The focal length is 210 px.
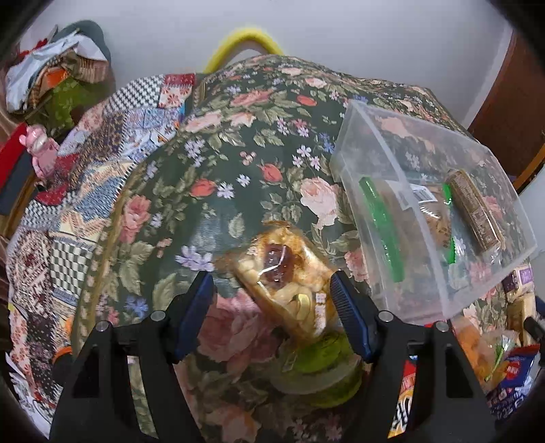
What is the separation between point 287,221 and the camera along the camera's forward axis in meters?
0.17

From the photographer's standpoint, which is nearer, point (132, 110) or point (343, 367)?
point (343, 367)

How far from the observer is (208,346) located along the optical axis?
0.12 meters

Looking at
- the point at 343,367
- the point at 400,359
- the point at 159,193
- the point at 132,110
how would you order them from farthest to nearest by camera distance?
the point at 132,110 → the point at 159,193 → the point at 343,367 → the point at 400,359

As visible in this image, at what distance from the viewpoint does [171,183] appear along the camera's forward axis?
0.611 feet

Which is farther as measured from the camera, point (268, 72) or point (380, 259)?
point (268, 72)

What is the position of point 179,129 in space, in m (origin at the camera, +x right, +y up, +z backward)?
(-0.119, 0.116, -0.230)

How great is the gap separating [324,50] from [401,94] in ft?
2.96

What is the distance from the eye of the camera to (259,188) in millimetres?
175

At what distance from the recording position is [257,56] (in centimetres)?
41.6

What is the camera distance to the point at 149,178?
198 mm

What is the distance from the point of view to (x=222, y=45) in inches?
33.67

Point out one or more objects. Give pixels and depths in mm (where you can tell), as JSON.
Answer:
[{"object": "brown bar", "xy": [473, 211]}, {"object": "patchwork quilt", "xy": [85, 177]}, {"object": "clear plastic bin", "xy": [368, 143]}, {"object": "floral cloth", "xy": [245, 164], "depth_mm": 184}, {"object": "green round snack", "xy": [320, 371], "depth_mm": 86}, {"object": "pink toy", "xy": [41, 150]}]

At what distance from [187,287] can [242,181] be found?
96 millimetres

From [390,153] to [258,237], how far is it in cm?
9.8

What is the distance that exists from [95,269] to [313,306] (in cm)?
21.6

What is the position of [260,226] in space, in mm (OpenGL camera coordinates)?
(-10, -5, -161)

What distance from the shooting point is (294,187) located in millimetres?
181
